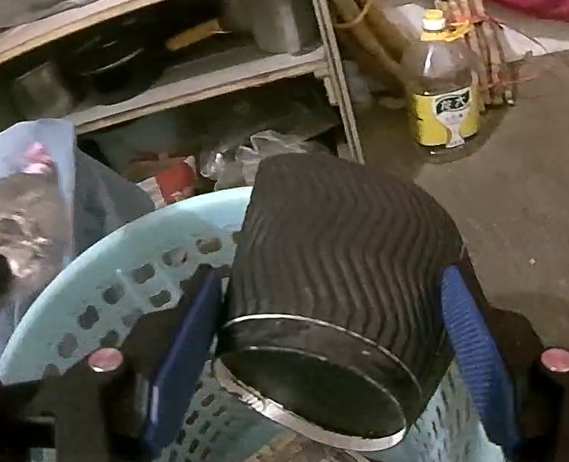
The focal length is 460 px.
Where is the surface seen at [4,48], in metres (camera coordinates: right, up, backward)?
(-0.512, 0.296, -0.670)

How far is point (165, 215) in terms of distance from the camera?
28.0 centimetres

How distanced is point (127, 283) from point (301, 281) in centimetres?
20.3

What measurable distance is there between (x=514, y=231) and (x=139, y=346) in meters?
0.879

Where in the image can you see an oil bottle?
(445, 92)

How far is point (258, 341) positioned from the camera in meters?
0.109

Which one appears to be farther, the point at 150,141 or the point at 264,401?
the point at 150,141

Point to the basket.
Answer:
(80, 324)

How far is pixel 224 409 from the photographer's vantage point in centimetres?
34.3

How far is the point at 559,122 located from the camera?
0.988 metres

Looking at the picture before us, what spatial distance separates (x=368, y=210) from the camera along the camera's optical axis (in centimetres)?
13.1

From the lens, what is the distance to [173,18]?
2.667 feet

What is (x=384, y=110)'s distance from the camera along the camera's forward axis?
118.8 cm

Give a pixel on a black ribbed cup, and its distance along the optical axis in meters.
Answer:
[343,257], 0.119 meters

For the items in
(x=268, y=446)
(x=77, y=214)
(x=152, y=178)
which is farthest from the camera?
(x=152, y=178)

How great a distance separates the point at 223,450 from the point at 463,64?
867mm

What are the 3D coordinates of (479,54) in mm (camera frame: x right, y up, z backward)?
(434, 385, -911)

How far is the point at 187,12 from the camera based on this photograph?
2.700 ft

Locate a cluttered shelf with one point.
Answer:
(148,9)

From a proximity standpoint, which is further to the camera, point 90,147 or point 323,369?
point 90,147

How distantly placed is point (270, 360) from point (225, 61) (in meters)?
0.783
